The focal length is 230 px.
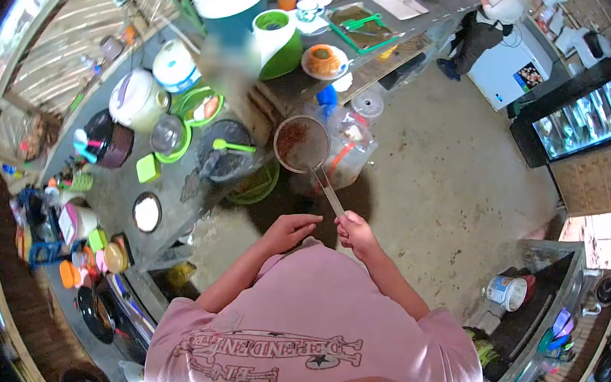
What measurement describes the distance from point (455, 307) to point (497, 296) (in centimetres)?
44.7

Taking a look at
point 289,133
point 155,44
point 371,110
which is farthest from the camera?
point 371,110

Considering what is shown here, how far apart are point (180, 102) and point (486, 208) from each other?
8.164ft

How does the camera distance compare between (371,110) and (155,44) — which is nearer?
(155,44)

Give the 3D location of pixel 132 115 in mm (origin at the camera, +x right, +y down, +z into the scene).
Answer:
(-764, -325, 751)

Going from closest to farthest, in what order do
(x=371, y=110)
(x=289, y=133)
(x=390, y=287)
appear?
(x=390, y=287)
(x=289, y=133)
(x=371, y=110)

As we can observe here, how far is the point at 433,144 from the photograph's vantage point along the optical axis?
1.690 metres

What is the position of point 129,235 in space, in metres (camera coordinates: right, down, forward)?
(-0.878, 0.225, 0.876)

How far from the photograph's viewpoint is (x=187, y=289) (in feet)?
4.638

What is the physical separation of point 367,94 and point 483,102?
1.503 metres

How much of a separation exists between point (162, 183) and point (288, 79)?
2.410ft

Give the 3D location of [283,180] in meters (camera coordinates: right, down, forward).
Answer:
(-0.149, -0.072, 1.559)

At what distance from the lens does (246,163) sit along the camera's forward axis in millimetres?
912

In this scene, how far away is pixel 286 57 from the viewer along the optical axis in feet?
2.015

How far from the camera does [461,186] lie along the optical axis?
5.518 feet

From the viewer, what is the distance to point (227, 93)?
0.947 m

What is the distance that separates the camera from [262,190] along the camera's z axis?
1.326m

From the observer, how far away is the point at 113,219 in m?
0.881

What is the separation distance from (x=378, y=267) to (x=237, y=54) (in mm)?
839

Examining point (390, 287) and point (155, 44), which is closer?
point (390, 287)

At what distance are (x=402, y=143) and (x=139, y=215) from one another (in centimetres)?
181.5

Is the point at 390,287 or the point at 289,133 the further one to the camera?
the point at 289,133

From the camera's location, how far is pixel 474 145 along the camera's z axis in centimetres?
173.4
